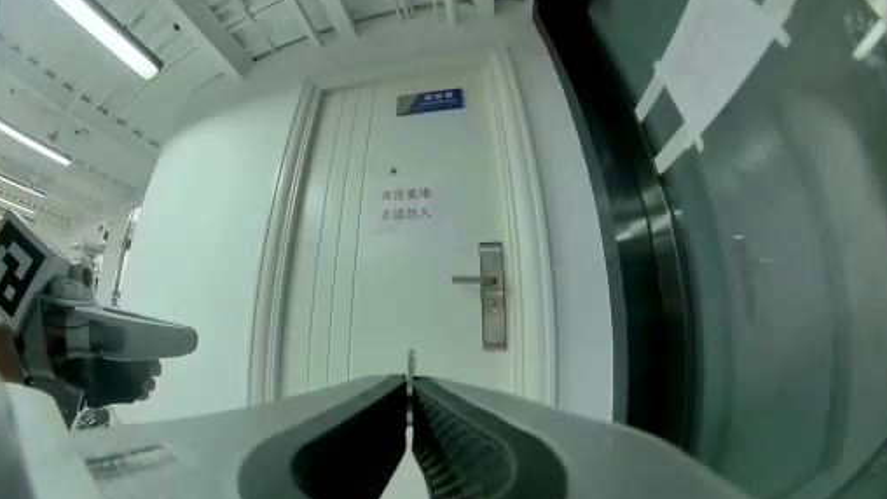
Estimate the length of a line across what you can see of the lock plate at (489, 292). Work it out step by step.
Actual size ~ 31.6 cm
Edges: (490, 242), (495, 347)
Size in pixels = sqrt((495 - 490)**2 + (347 - 242)**2) = 105 px
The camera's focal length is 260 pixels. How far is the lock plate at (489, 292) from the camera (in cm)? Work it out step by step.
Depth = focal length * actual size / size in pixels = 260 * 31.6 / 105 = 78.2 cm
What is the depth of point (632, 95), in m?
0.603
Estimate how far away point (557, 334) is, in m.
0.654
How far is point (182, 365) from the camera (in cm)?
93.5
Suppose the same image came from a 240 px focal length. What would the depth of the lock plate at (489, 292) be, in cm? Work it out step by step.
Depth = focal length * actual size / size in pixels = 240 * 31.6 / 105 = 72.2 cm
